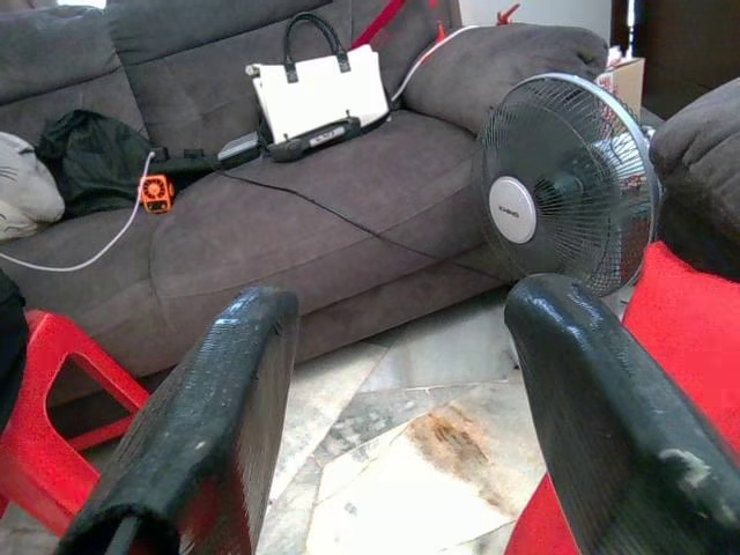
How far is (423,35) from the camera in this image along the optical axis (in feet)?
3.79

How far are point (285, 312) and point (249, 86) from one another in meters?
1.16

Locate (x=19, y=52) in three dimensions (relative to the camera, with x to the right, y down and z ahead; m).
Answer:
(-0.817, -0.523, 1.087)

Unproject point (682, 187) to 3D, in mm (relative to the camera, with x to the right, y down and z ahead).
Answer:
(290, -84, 434)

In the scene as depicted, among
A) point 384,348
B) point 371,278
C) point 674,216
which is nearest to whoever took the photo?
point 674,216

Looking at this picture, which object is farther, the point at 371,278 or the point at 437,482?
the point at 371,278

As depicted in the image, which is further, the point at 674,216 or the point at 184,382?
the point at 674,216

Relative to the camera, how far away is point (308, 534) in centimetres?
75.4

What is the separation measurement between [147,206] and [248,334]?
41.79 inches

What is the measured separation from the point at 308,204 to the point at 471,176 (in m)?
0.29

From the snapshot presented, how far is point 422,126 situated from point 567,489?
3.079 ft

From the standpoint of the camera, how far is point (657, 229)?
1.700ft

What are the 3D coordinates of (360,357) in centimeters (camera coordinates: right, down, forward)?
(-2.6, 18.0, 105.1)

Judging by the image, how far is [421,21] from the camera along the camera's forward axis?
1145 mm

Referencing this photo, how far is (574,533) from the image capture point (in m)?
0.08

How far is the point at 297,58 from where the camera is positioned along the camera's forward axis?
111.3cm

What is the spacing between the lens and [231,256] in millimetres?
819

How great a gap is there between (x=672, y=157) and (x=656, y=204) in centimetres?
10.2

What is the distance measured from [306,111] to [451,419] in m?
0.70

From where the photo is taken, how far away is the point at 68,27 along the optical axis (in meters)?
1.11

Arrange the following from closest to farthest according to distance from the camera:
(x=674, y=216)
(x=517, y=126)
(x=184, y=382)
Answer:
1. (x=184, y=382)
2. (x=674, y=216)
3. (x=517, y=126)

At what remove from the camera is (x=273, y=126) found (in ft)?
3.36
